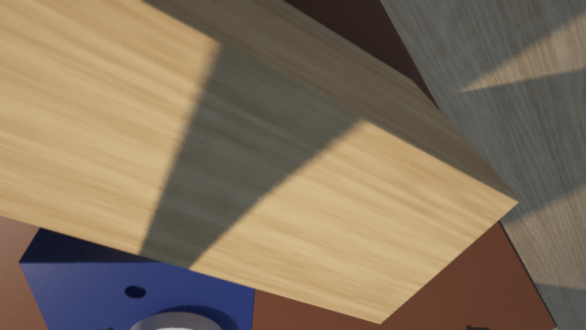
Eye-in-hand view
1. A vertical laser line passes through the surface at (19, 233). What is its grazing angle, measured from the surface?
90°.
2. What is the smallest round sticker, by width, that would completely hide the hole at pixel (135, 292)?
9 mm.
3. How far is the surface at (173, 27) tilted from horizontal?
0°.
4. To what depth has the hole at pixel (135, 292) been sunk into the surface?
4 mm.
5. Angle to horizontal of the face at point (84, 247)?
90°.
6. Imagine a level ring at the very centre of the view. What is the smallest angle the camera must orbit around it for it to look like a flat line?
54°.
